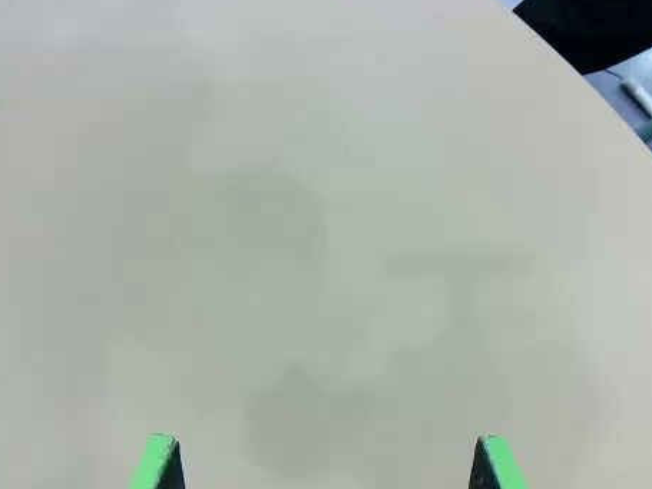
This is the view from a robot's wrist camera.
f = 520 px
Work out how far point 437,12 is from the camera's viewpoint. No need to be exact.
0.33 meters

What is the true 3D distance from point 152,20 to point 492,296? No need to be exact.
0.26 meters

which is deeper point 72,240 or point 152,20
point 152,20

